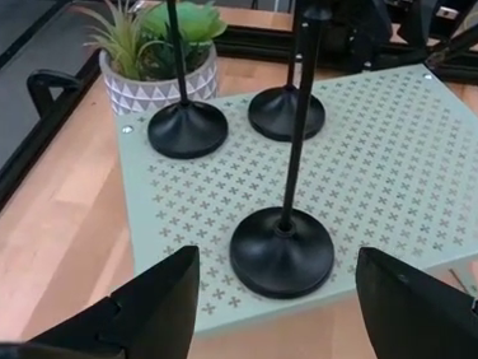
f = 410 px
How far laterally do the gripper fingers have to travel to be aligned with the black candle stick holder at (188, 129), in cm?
5.1cm to the left, roughly.
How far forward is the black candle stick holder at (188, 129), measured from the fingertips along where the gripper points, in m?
Close to 0.233m.
